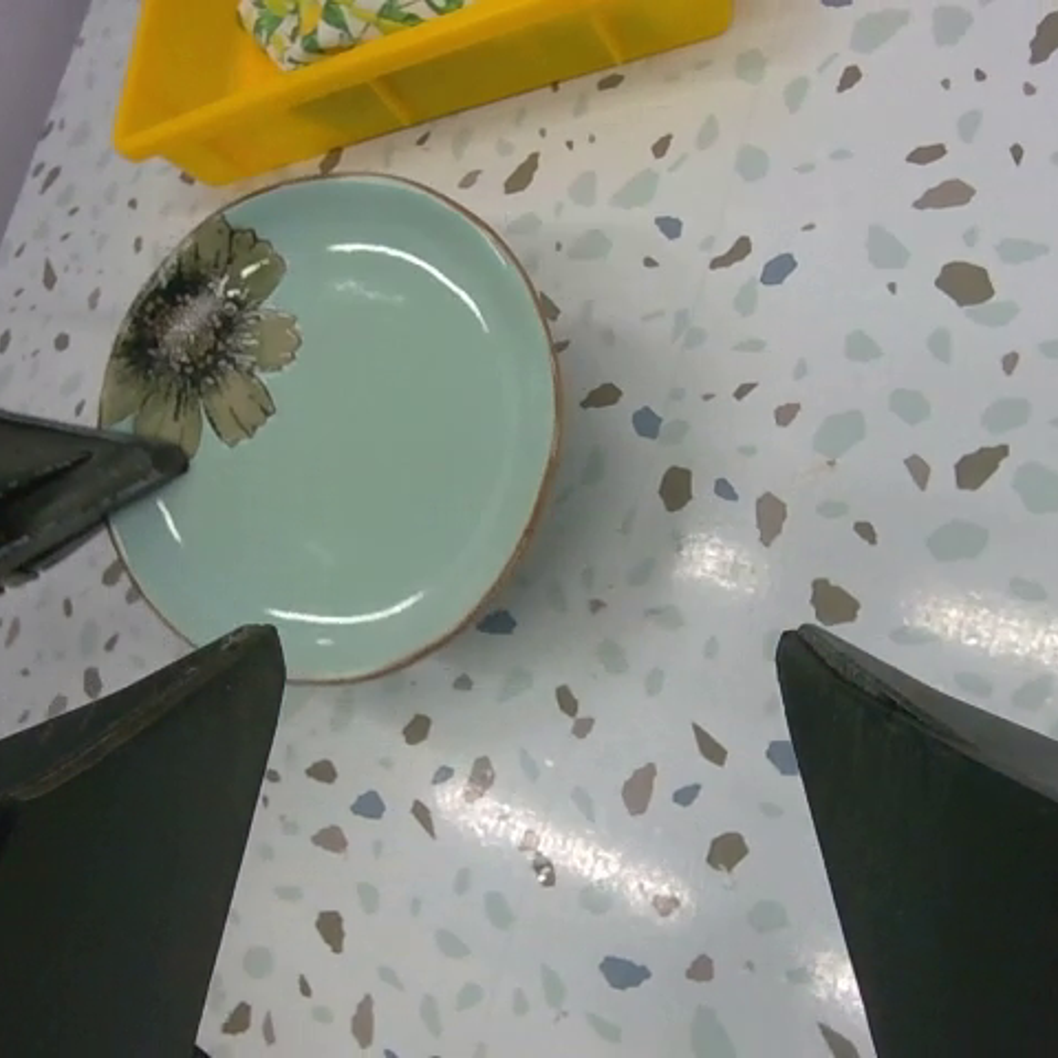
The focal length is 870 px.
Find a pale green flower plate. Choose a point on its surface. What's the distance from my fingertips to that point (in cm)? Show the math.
Where the fingertips would meet: at (525, 647), depth ≈ 14.9 cm
Pale green flower plate: at (336, 342), depth ≈ 34.6 cm
Forward = object depth − fingertip depth = 34.6 − 14.9 = 19.7 cm
Right of the fingertips ≈ -7.7 cm
Down from the fingertips ≈ -9.8 cm
Distance = √(forward² + right² + down²) = √(19.7² + (-7.7)² + (-9.8)²) = 23.3 cm
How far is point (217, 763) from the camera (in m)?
0.121
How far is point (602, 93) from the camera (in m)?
0.416
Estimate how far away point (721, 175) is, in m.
0.375
